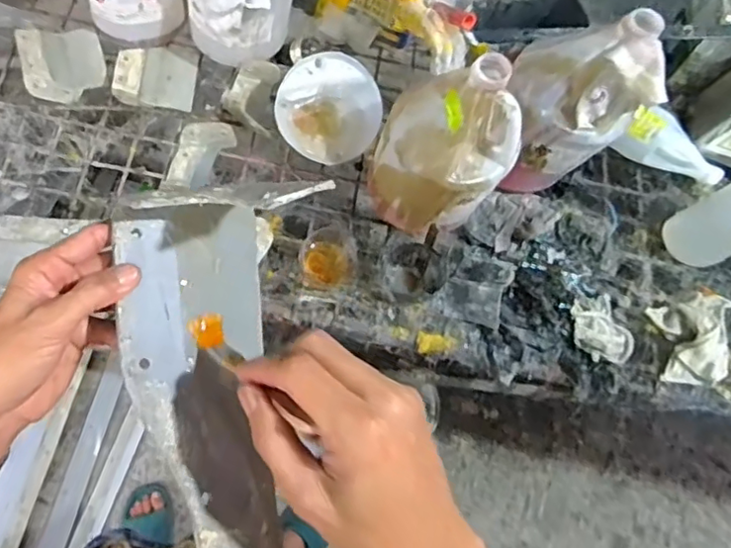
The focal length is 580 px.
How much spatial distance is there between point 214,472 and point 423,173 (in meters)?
0.448

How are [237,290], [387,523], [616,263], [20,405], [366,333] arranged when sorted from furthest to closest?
1. [616,263]
2. [366,333]
3. [237,290]
4. [20,405]
5. [387,523]

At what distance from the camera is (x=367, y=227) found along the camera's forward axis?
2.723ft

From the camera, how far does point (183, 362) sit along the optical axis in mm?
345

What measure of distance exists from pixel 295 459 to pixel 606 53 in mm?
590

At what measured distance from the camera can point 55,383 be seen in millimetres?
339

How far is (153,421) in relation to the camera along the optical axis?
325 mm

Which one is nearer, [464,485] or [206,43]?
[206,43]

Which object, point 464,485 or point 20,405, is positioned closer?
point 20,405

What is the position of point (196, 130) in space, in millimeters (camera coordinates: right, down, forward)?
(-248, -210, 802)

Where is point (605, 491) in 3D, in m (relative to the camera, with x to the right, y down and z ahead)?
(0.575, 0.527, 1.672)

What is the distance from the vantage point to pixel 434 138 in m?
0.661

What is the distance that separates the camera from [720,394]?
907mm

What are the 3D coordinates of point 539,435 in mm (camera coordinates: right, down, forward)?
(424, 401, 1663)

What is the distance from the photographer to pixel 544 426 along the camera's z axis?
5.480 feet

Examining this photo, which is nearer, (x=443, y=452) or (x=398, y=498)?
(x=398, y=498)

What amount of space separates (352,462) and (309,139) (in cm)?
64.2

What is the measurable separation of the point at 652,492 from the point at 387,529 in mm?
1640

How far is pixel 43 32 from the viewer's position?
0.763 metres

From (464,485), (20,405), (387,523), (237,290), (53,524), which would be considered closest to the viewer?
(387,523)

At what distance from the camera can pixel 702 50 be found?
3.102 ft

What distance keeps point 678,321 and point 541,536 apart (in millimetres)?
914
